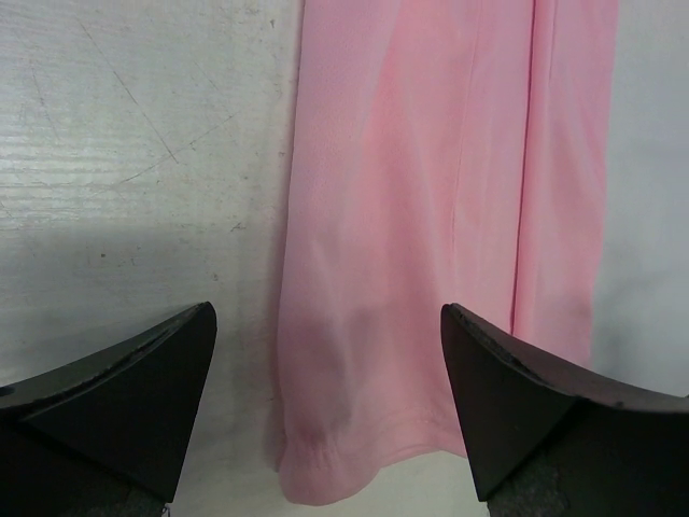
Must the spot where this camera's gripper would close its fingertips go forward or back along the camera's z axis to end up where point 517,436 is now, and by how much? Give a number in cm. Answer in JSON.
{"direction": "back", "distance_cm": 6.4}

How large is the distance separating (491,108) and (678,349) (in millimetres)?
361

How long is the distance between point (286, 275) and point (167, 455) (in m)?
0.078

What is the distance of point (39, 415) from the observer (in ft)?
0.210

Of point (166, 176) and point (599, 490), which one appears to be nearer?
point (599, 490)

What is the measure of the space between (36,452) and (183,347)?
0.057 metres

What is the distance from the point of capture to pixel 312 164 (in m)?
0.173

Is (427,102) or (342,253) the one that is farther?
(427,102)

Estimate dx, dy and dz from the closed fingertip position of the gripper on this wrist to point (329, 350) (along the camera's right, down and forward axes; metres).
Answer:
(0.000, 0.021, 0.034)

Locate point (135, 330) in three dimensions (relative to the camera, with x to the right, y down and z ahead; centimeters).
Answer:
(-6.9, 2.2, 13.9)

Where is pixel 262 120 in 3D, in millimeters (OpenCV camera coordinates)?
(-30, -54, 160)

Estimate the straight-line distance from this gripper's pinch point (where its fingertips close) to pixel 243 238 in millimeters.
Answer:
42

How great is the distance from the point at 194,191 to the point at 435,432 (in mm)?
172

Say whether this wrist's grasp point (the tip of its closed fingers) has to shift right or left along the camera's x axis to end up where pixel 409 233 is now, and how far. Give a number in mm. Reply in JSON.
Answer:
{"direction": "right", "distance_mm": 38}

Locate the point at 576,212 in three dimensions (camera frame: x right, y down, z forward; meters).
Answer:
(0.164, -0.035, 0.293)

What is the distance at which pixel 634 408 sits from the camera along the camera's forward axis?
56 millimetres

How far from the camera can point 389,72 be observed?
0.193 metres

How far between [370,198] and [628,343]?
0.299 m

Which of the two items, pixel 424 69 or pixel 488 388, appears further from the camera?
pixel 424 69

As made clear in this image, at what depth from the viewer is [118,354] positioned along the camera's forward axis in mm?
96

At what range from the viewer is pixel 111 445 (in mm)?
84

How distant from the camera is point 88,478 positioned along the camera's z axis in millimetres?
77

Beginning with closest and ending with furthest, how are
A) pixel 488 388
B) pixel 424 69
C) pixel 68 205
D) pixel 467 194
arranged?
pixel 488 388 → pixel 68 205 → pixel 424 69 → pixel 467 194

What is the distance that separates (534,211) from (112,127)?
0.766 ft

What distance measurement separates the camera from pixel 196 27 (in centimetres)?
14.4

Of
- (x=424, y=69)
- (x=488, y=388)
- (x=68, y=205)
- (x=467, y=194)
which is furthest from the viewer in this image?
(x=467, y=194)

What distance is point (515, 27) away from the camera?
0.243 meters
